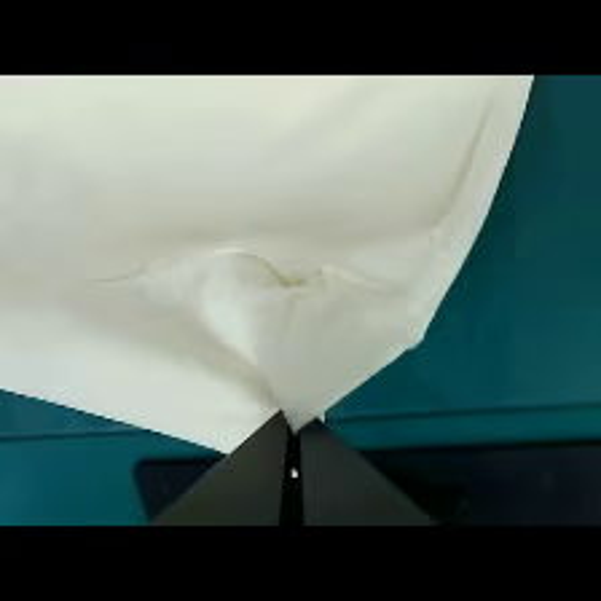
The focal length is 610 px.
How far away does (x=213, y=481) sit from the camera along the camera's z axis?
12.1 centimetres

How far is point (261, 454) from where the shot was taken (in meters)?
0.134

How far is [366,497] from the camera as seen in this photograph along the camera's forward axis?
113 mm

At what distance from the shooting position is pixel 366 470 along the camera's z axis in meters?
0.126

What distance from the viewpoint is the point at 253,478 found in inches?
4.78

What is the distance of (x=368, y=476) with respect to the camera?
0.123 meters
